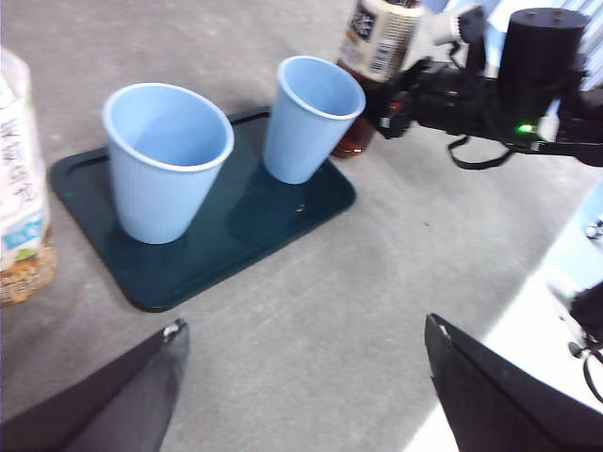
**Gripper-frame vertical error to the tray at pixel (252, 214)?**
It's 64 mm down.

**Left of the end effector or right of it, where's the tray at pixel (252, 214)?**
Left.

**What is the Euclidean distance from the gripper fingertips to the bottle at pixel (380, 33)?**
My estimate: 362 mm.

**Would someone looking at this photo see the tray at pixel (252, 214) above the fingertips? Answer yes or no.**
Yes.

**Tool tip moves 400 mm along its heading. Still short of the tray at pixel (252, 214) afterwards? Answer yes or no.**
no

